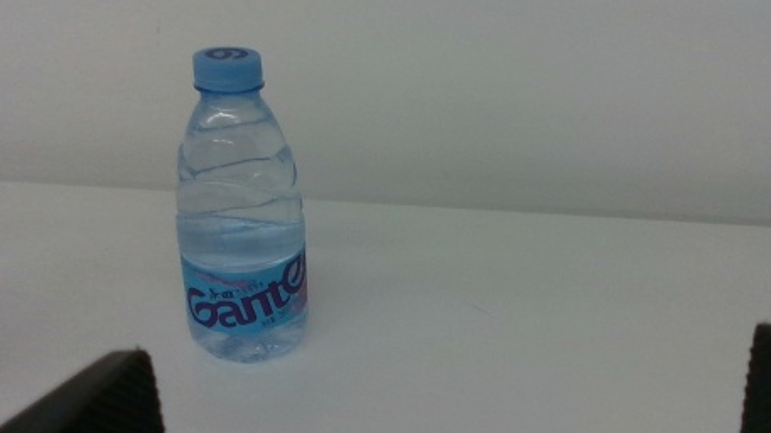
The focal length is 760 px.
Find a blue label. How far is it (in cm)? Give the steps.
Pixel: (242, 302)
Opposite edges: (186, 298), (306, 291)
Size in pixels = √((306 - 186)² + (298 - 291)²) = 120 px
Physical size ≈ 6.5 cm
Depth = focal length · physical size / size in pixels = 760 · 6.5 / 120 = 41.2 cm
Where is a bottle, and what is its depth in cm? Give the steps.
Pixel: (242, 235)
Opposite edges: (234, 47), (246, 362)
Size in pixels = √((246 - 234)² + (362 - 47)²) = 315 px
Physical size ≈ 17.1 cm
Depth = focal length · physical size / size in pixels = 760 · 17.1 / 315 = 41.3 cm
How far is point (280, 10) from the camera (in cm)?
59.4
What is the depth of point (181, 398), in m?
0.40
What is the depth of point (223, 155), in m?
0.38
